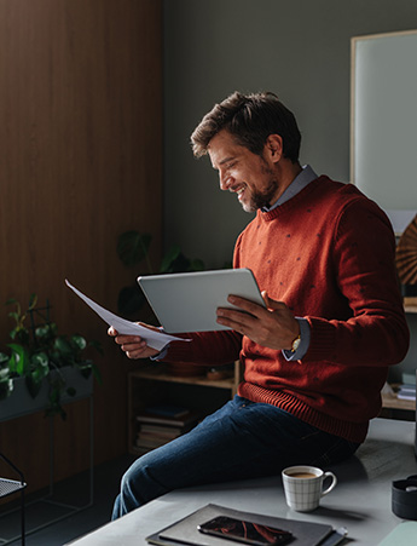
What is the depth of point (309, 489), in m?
1.462
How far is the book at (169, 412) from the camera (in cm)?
375.8
